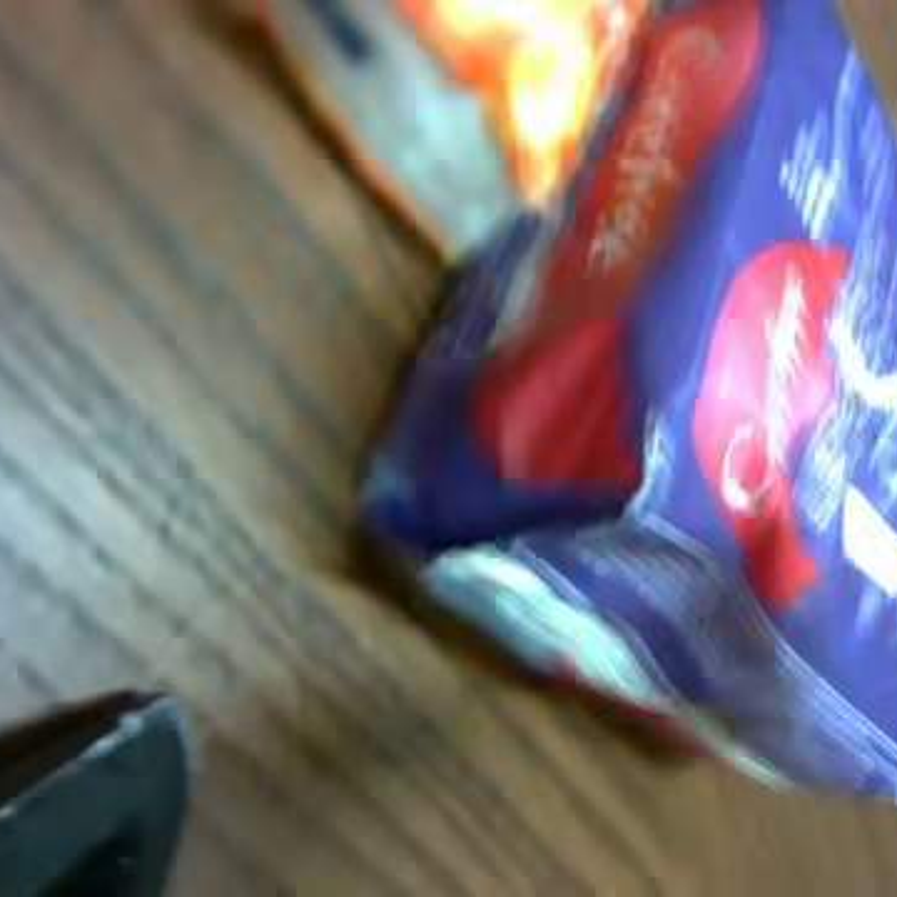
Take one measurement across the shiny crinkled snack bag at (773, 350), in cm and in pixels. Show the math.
Real size ~ 12.1 cm
Edges: (606, 693), (887, 118)
Size in the image = sqrt((887 - 606)**2 + (693 - 118)**2) = 640 px
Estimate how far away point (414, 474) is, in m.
0.12
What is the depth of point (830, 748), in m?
0.14
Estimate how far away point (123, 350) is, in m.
0.10
